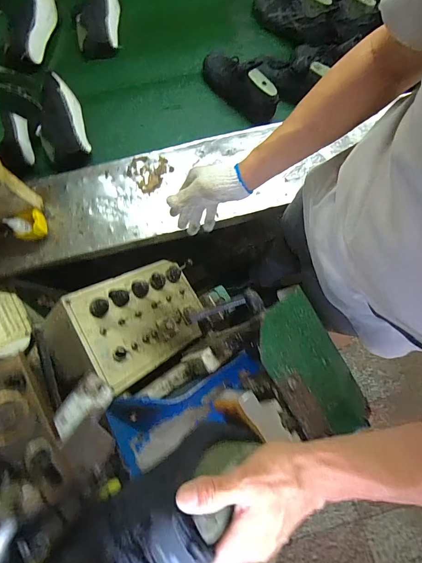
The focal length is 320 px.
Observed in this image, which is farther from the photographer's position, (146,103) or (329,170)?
(146,103)

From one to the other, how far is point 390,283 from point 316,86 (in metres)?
0.29

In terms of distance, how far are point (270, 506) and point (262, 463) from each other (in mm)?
31

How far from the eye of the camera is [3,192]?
60.0 centimetres

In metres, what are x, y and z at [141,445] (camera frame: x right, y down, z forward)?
(-0.122, 0.270, 0.566)

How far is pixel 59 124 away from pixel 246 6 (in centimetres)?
93.6

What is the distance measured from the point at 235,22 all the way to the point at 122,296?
917 mm

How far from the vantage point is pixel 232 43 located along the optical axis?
90.8 centimetres

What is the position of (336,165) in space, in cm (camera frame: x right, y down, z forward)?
(19.8, -18.9, 50.5)

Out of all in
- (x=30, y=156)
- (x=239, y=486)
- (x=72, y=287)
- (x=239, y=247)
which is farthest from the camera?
(x=239, y=247)

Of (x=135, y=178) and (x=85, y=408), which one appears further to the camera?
(x=135, y=178)

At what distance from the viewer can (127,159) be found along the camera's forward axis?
778 millimetres

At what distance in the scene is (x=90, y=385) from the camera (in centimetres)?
43.4

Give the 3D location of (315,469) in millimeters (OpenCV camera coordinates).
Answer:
(92, 168, 326)

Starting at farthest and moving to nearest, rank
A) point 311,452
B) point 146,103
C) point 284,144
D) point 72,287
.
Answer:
point 72,287, point 146,103, point 284,144, point 311,452

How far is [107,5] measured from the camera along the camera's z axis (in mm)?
820

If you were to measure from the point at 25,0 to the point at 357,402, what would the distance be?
4.906ft

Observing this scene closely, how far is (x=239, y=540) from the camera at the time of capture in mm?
308

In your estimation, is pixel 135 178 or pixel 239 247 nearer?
pixel 135 178

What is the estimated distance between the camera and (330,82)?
414mm

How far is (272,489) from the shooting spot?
30.6 cm

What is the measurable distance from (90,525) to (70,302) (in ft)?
1.34

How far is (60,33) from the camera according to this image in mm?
916
